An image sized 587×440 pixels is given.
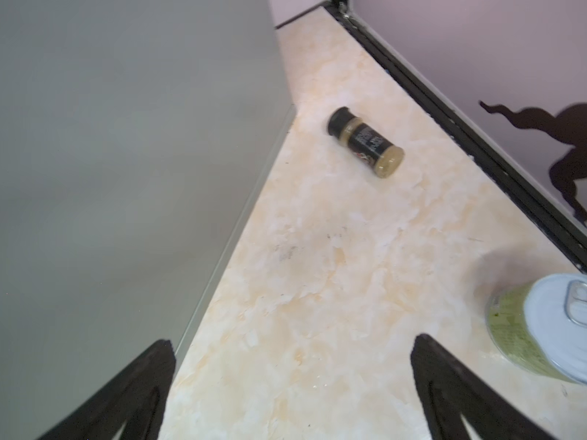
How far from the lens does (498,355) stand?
24.2 centimetres

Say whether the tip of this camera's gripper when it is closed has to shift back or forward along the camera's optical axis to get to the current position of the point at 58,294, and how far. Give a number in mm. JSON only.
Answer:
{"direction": "forward", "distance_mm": 55}

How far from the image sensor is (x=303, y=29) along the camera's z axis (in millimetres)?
469

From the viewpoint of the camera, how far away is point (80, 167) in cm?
14.2

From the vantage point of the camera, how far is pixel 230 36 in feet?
0.721

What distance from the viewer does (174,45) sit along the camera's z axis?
17.2cm

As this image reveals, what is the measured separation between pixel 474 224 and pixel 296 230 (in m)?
0.208

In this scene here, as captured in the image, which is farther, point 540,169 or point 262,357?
point 540,169

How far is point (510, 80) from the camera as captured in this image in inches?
11.77

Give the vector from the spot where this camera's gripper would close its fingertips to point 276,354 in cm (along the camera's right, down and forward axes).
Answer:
(-1.7, 9.2, 18.2)

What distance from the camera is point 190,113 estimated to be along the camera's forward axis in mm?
204

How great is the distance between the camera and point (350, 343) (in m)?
0.268

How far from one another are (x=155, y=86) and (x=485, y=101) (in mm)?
411

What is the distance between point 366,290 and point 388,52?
1.421ft

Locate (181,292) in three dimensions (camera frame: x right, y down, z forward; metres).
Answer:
(-0.117, 0.071, 0.260)

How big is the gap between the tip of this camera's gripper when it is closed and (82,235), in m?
0.148

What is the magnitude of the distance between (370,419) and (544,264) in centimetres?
23.0

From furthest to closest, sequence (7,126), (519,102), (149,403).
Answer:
(519,102) > (7,126) > (149,403)

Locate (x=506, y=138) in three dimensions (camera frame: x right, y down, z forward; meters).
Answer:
(0.294, -0.106, 0.340)

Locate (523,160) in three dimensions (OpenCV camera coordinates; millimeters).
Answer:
(310, -76, 332)

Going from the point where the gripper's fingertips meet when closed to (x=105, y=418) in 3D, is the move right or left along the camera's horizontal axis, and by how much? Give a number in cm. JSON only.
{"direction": "left", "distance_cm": 4.5}

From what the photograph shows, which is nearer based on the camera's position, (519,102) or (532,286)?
(532,286)

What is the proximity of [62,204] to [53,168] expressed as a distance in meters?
0.020

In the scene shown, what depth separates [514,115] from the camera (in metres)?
0.315

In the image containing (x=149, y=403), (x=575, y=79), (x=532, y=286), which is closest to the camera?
(x=149, y=403)

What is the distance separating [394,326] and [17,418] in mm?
295

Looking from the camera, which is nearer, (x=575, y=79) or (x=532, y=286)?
(x=532, y=286)
